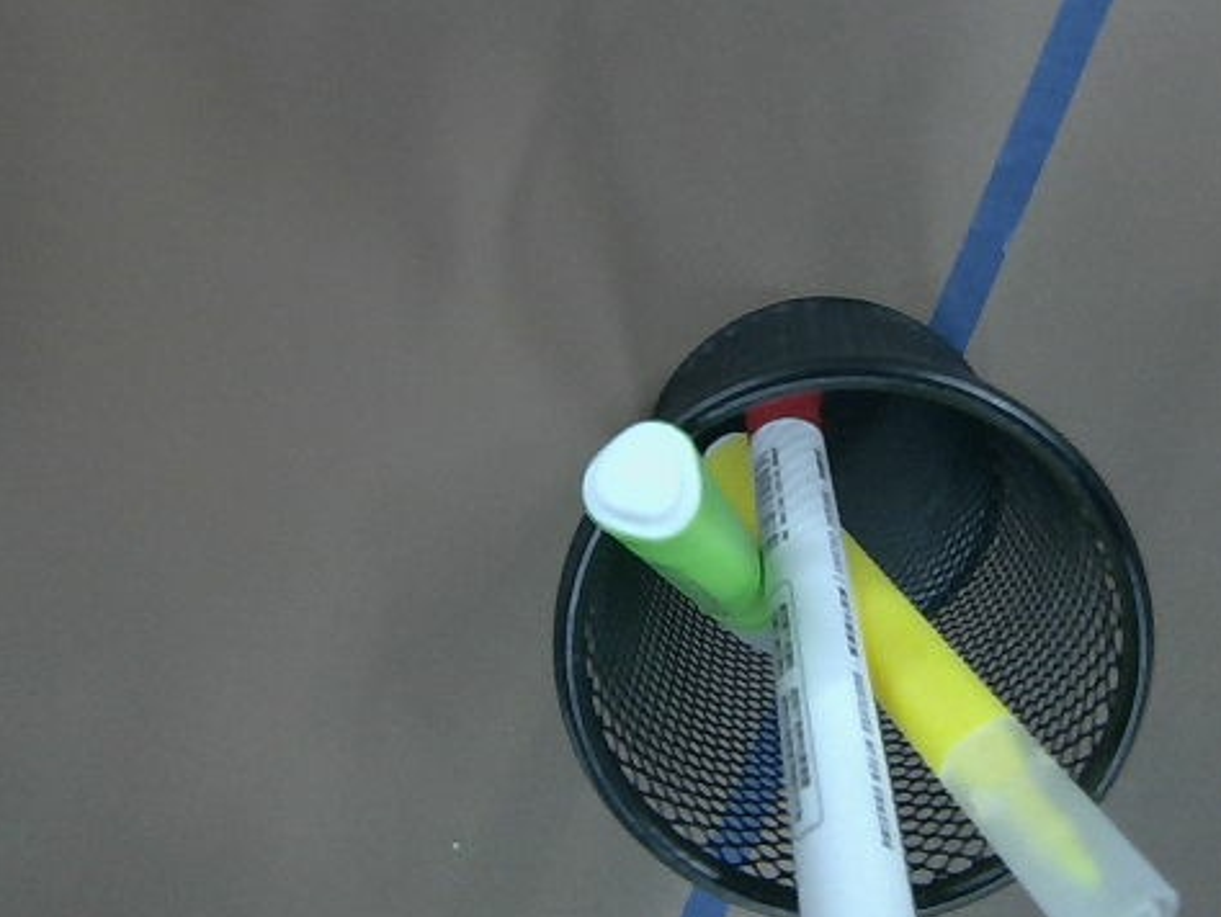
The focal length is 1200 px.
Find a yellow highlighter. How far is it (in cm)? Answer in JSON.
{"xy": [1057, 841], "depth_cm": 15.2}
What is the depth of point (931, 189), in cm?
26.4
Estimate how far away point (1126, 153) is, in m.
0.26
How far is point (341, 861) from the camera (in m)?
0.29
